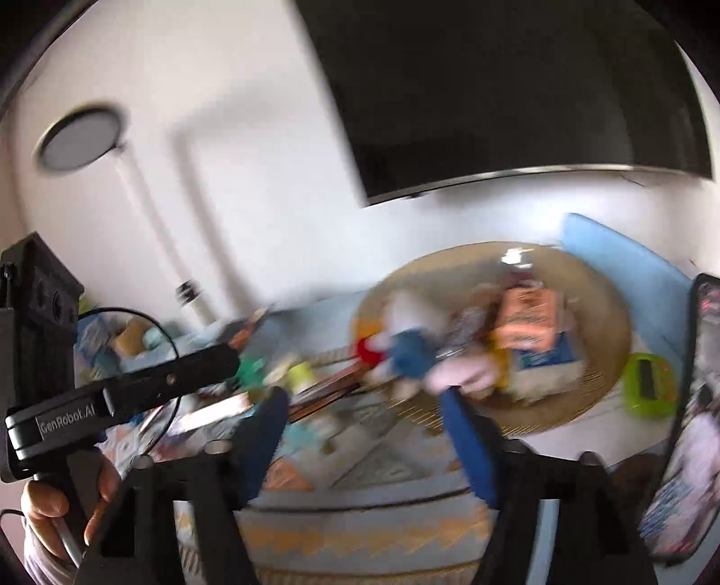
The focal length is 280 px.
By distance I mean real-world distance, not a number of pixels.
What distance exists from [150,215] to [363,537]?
50.8cm

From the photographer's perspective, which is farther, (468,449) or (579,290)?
(579,290)

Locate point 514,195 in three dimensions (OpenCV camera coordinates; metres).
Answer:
(0.253, -0.205, 0.385)

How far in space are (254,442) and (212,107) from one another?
19.30 inches

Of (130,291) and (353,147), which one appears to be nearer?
(353,147)

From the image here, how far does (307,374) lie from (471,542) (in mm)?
256

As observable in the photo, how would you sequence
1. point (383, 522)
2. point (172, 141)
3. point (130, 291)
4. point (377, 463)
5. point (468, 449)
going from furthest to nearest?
point (130, 291) > point (172, 141) > point (377, 463) > point (383, 522) > point (468, 449)

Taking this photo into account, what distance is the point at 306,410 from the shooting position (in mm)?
256

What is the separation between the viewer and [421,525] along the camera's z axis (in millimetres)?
163

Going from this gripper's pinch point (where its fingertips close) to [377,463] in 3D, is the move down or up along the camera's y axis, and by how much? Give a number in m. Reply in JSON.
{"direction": "down", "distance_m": 0.092}

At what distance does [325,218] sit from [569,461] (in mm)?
433

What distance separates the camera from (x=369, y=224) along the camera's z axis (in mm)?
427

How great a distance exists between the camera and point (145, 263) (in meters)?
0.451

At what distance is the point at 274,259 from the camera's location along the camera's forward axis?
18.08 inches

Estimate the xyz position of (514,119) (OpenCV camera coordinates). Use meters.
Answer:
(0.190, -0.249, 0.246)

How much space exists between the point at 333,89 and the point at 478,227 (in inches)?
12.26

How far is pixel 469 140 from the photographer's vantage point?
0.269 m

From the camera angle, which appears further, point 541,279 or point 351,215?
point 351,215

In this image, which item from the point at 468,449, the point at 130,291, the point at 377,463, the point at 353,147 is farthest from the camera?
the point at 130,291

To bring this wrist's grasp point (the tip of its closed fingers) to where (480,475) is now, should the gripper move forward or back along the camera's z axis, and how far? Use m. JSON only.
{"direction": "back", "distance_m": 0.061}

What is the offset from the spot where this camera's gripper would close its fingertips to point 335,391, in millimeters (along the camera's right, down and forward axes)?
(-29, 38, 144)

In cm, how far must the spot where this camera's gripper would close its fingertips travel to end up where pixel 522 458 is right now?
8.0

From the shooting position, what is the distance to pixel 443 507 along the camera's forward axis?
0.558 ft

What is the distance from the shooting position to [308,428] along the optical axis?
258 millimetres

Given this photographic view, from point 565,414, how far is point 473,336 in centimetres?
10.0

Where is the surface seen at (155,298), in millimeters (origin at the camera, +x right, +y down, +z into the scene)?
(-466, -44, 497)

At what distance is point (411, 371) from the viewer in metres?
0.206
